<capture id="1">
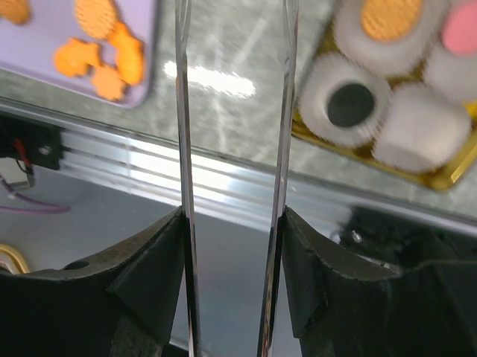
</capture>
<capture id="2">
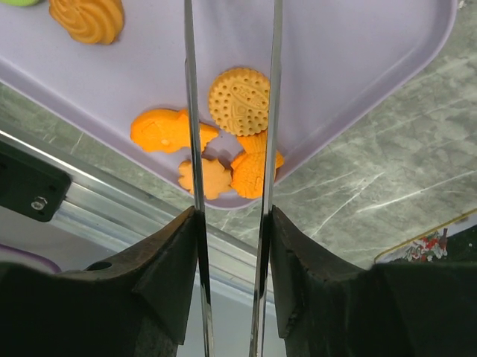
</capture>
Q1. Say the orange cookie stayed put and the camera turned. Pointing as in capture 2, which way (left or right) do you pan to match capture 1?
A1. right

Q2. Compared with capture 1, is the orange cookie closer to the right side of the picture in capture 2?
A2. yes

